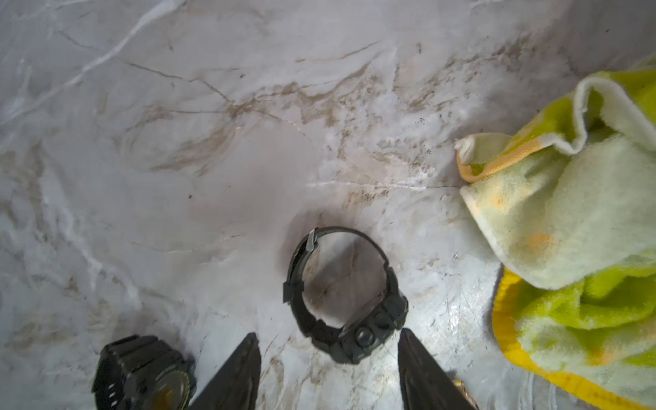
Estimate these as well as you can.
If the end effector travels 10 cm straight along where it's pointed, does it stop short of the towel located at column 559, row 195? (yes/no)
No.
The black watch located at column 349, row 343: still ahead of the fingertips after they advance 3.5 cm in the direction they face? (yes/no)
No.
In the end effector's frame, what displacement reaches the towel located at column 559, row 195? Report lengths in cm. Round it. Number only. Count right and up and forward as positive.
[12, 4, 5]
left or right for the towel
right
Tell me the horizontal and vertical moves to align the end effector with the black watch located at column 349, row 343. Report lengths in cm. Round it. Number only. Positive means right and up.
[1, -3]
